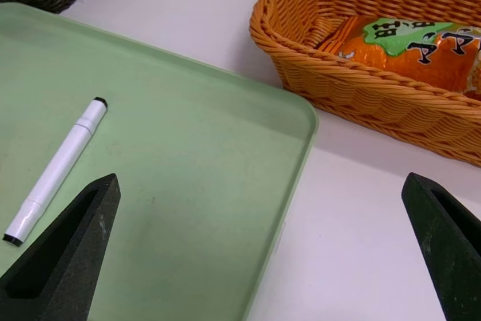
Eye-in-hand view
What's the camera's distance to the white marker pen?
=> That's 31.2cm.
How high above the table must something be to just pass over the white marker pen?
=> It reaches 1.7cm.
